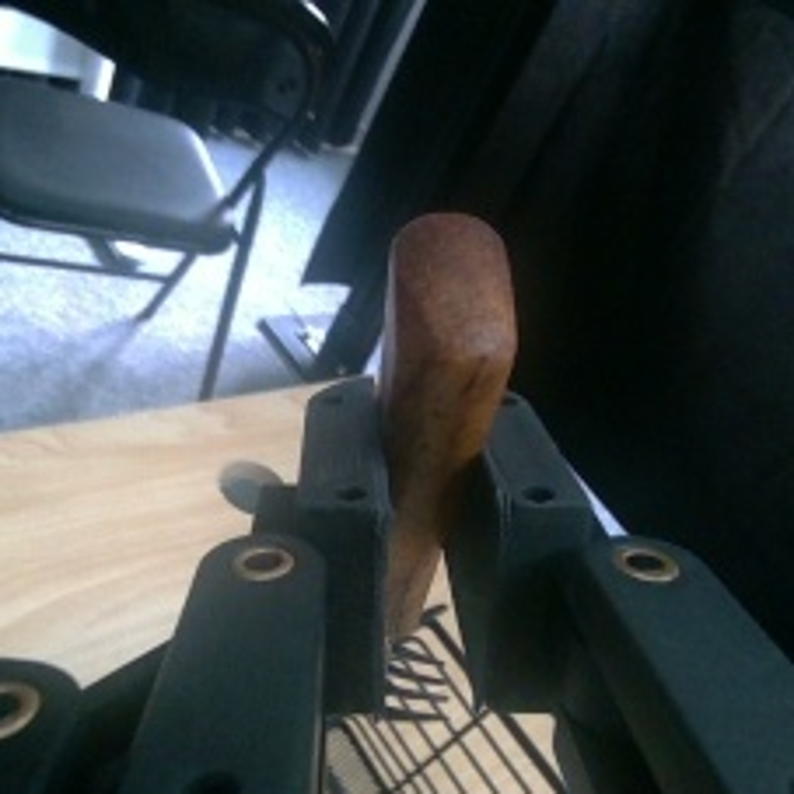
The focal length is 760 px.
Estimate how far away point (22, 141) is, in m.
1.062
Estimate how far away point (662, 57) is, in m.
1.328
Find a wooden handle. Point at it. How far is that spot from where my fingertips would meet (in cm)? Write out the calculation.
Where the fingertips would meet: at (403, 470), depth ≈ 11.4 cm
Wooden handle: at (449, 306), depth ≈ 7.7 cm
Ahead = object depth - fingertip depth = 7.7 - 11.4 = -3.7 cm
Right of the fingertips ≈ 0.2 cm
Down from the fingertips ≈ -1.9 cm
Total distance = √(ahead² + right² + down²) = √((-3.7)² + 0.2² + (-1.9)²) = 4.2 cm
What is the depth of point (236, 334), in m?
1.725
